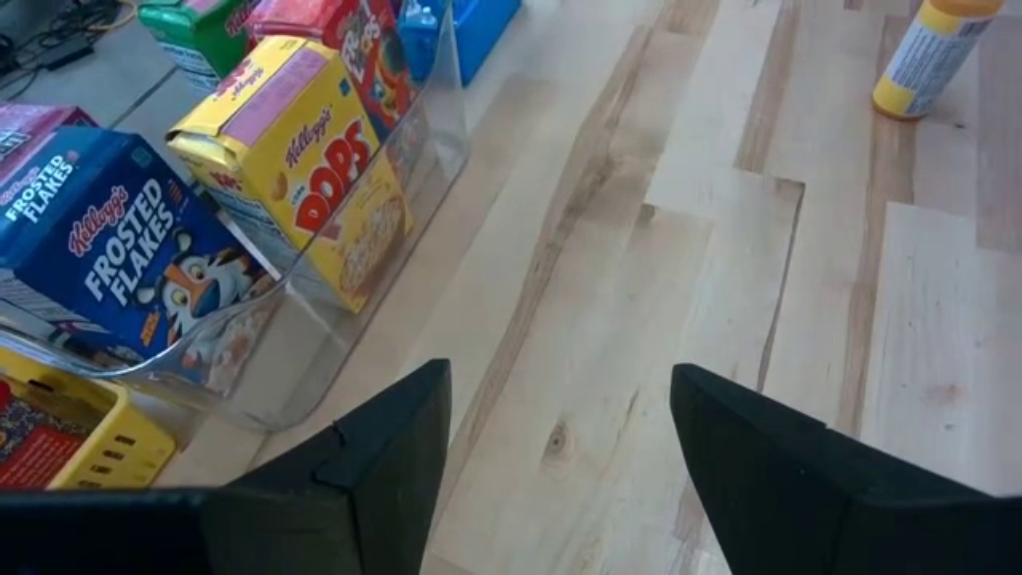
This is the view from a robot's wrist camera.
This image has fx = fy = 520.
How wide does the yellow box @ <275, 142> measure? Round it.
roughly 8 centimetres

